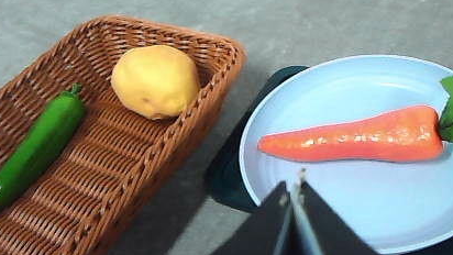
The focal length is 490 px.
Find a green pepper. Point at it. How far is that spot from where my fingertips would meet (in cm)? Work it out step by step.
Where the fingertips would meet: pixel (296, 217), depth: about 12.3 cm
Green pepper: pixel (14, 166), depth: about 39.7 cm
Ahead = object depth - fingertip depth = 39.7 - 12.3 = 27.4 cm
Right of the fingertips: about -22.2 cm
Down from the fingertips: about 2.5 cm
Distance = sqrt(ahead^2 + right^2 + down^2) = sqrt(27.4^2 + (-22.2)^2 + 2.5^2) = 35.4 cm
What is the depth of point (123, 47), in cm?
49.5
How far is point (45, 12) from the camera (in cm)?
67.5
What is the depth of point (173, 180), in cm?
41.4
